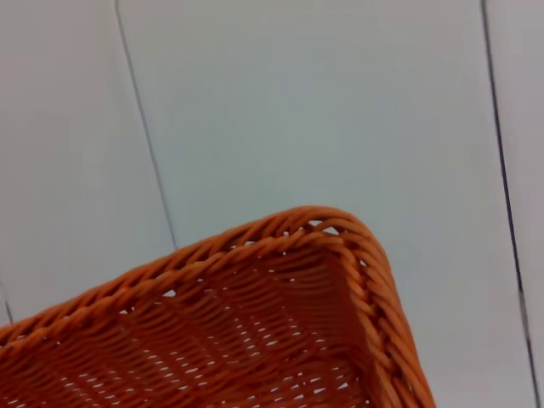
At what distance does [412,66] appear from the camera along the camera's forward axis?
470mm

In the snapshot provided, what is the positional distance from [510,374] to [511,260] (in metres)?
0.116

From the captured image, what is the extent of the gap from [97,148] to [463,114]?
40.6cm

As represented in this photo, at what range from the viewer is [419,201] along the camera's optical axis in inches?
19.49

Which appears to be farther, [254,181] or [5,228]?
[5,228]

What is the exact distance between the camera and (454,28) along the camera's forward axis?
45.1 centimetres

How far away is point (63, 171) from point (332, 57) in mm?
352

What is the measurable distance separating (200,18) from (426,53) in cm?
22.7

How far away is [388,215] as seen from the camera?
0.508m

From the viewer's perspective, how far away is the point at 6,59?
0.612 m

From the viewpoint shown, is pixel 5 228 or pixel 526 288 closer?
pixel 526 288

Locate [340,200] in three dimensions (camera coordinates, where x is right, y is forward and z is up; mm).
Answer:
(63, 520, 5)

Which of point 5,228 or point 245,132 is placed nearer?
point 245,132

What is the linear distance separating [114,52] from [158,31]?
0.201 ft

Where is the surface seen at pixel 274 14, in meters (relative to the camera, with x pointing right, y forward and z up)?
(-0.004, 0.499, 0.184)

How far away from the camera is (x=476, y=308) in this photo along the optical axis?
502 mm

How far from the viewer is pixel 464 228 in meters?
0.489

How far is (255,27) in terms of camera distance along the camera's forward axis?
509 millimetres

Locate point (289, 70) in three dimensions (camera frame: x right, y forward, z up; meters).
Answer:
(0.011, 0.507, 0.132)

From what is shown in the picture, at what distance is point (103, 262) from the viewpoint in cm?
63.7

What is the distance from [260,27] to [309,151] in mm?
130
